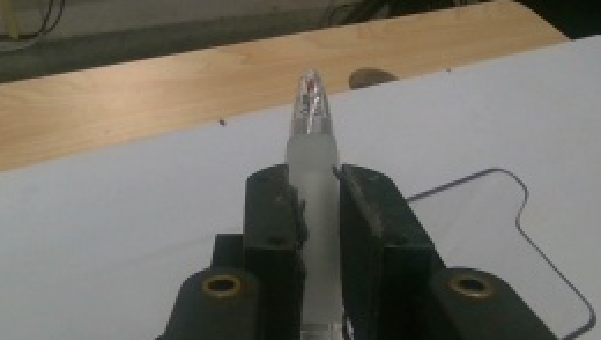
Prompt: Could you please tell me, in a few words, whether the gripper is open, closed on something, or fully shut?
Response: Closed on an object

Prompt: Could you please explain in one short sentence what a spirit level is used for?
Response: A spirit level is used to check whether a surface is perfectly horizontal or vertical.

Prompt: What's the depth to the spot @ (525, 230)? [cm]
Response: Estimated at 31.8 cm.

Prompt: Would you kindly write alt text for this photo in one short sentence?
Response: Two black gripper fingers hold a translucent object with a clear tapered tip above a white surface.

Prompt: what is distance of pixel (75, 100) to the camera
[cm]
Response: Looks like 34.3 cm.

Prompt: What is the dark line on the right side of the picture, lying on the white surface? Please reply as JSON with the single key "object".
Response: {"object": "curved dark line"}

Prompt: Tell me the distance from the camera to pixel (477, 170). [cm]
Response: Close to 34.7 cm.

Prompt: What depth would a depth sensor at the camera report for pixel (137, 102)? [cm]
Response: Estimated at 35.3 cm.

